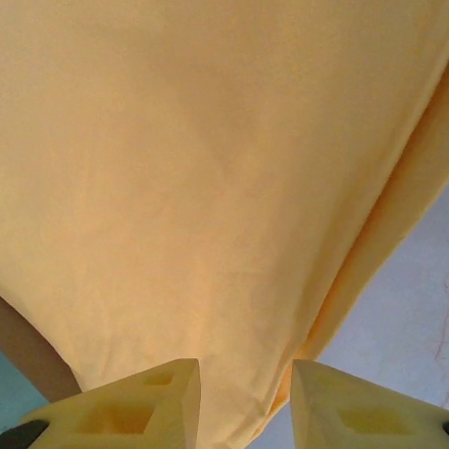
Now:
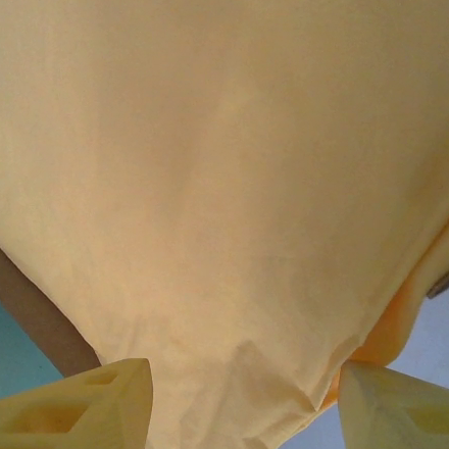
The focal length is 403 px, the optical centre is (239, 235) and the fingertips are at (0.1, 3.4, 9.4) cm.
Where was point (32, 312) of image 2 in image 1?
[11, 334]
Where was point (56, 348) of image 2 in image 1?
[34, 369]
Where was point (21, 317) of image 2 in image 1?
[1, 339]
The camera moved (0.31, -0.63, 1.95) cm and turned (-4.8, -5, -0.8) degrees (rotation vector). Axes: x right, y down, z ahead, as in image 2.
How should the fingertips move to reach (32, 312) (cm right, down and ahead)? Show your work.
In image 1: (11, 334)
Lens distortion: small
Without the rotation = (11, 334) rotated by (4.8, 5, 0.8) degrees = (57, 293)
Parallax in x = 57 - 32 = 25 px
Pixels from centre = 57 - 239 = -182 px
Depth = (focal length × move right - pixels from centre × move ahead) / parallax = (403 × 0.31 - (-182) × 1.95) / 25 = (124.93 - (-354.9)) / 25 = 479.83 / 25 = 19.2 cm
Right of the camera = (x - centre x) × depth / focal length = (32 - 239) × 19.2 / 403 = -9.9 cm
Down from the camera = (y - centre y) × depth / focal length = (312 - 235) × 19.2 / 403 = 3.7 cm
From the fingertips = (right, down, depth) - fingertips = (-9.9, 3.7, 19.2) - (0.1, 3.4, 9.4) = (-10.0, 0.3, 9.8) cm
Between the fingers? no
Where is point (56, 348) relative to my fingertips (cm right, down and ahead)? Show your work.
In image 1: (34, 369)
Lens distortion: small
Without the rotation = (34, 369) rotated by (4.8, 5, 0.8) degrees = (79, 326)
Parallax in x = 79 - 56 = 23 px
Pixels from centre = 79 - 239 = -160 px
Depth = (focal length × move right - pixels from centre × move ahead) / parallax = (403 × 0.31 - (-160) × 1.95) / 23 = (124.93 - (-312)) / 23 = 436.93 / 23 = 19.0 cm
Right of the camera = (x - centre x) × depth / focal length = (56 - 239) × 19.0 / 403 = -8.6 cm
Down from the camera = (y - centre y) × depth / focal length = (348 - 235) × 19.0 / 403 = 5.3 cm
From the fingertips = (right, down, depth) - fingertips = (-8.6, 5.3, 19.0) - (0.1, 3.4, 9.4) = (-8.7, 1.9, 9.6) cm
Between the fingers? no
